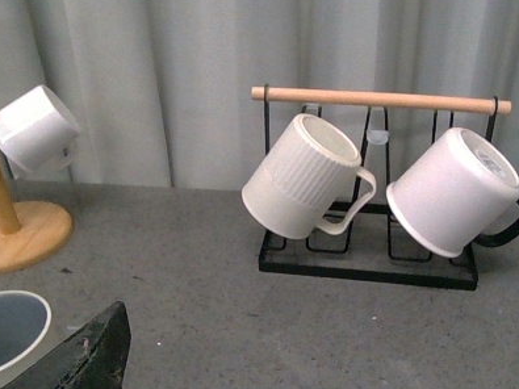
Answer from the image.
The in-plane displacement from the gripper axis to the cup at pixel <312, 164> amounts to 0.9 cm to the right and 13.7 cm down.
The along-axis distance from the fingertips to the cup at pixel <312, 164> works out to 34.1 cm.
